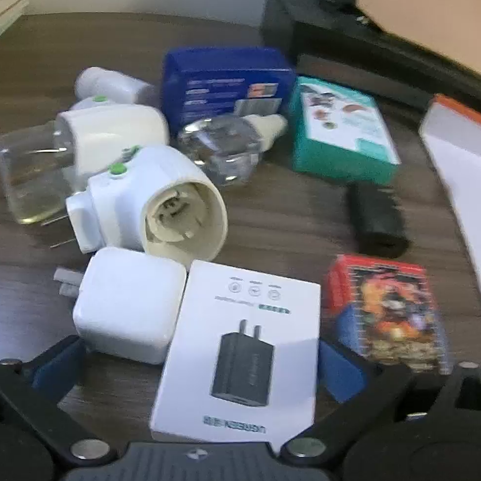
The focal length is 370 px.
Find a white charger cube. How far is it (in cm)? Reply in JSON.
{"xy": [126, 309], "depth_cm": 13.8}
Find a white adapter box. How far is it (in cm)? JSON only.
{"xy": [238, 378], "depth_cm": 12.4}
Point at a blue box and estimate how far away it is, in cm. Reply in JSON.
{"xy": [205, 81], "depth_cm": 21.3}
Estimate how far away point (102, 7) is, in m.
0.420
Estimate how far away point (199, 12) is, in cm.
42.8
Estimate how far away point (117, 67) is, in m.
0.311
